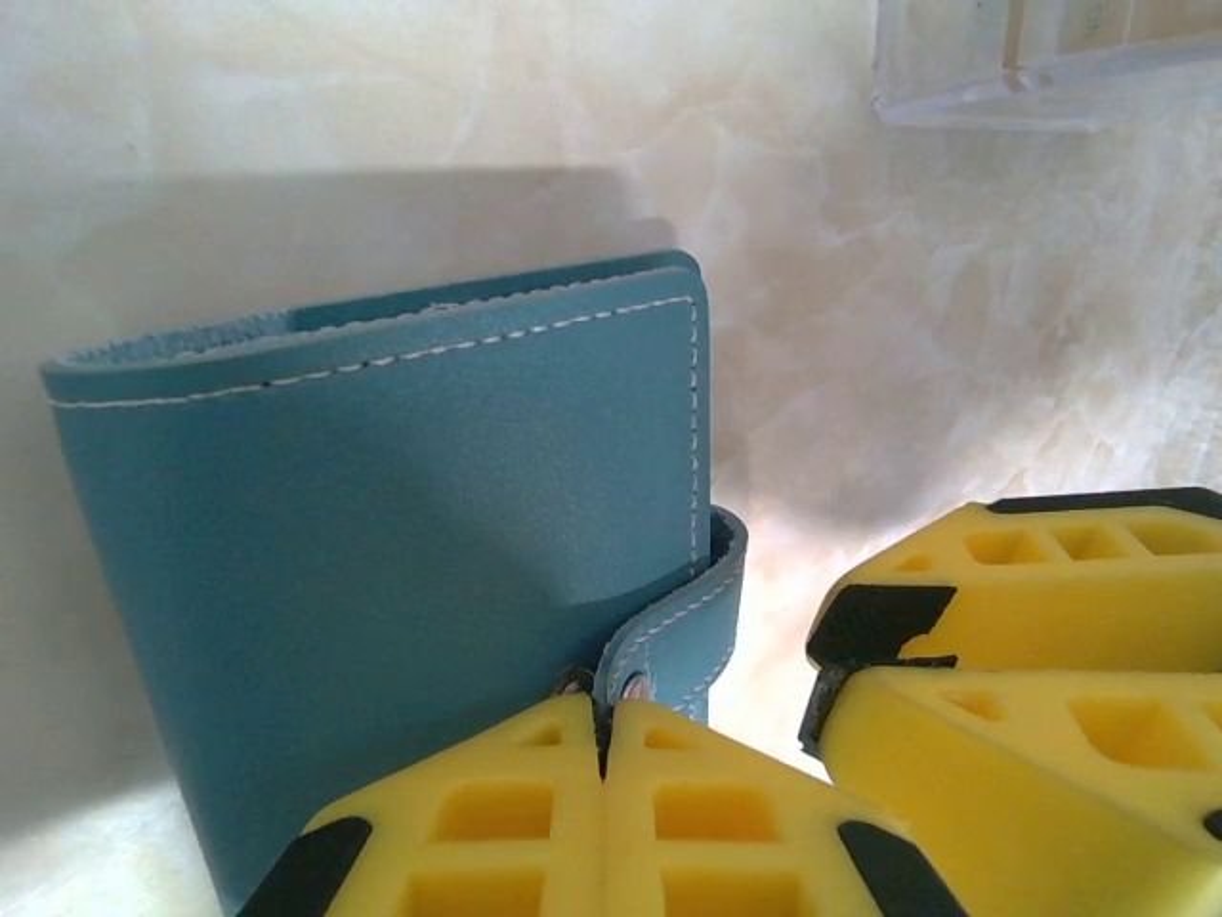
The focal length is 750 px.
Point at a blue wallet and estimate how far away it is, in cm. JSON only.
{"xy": [384, 514], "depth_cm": 7.5}
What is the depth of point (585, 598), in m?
0.093
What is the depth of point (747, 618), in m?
0.152
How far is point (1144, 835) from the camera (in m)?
0.067
